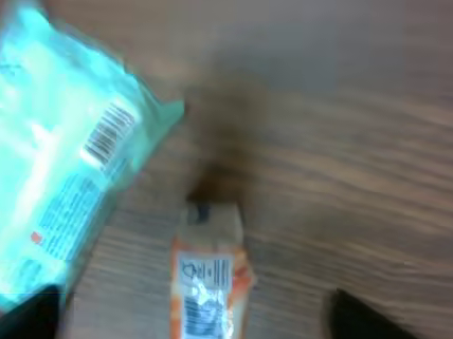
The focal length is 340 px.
Prompt: Is the orange packet @ (214,278) on the right-hand or left-hand side of the teal plastic packet @ (64,125) in this picture?
Response: Right.

Prompt: To place the barcode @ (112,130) at the orange packet @ (214,278), which direction across the image would it travel, left or right?
Response: Right.

Prompt: To get the teal plastic packet @ (64,125) onto the orange packet @ (214,278), is the required image direction down or up?
Response: Down.

Prompt: Is the gripper's fingertip position short of the teal plastic packet @ (64,125) after moving 5 inches forward? True or false?
Response: False.

Prompt: For moving the orange packet @ (214,278) to the barcode, state the direction in the image: up or down.
Response: Up.

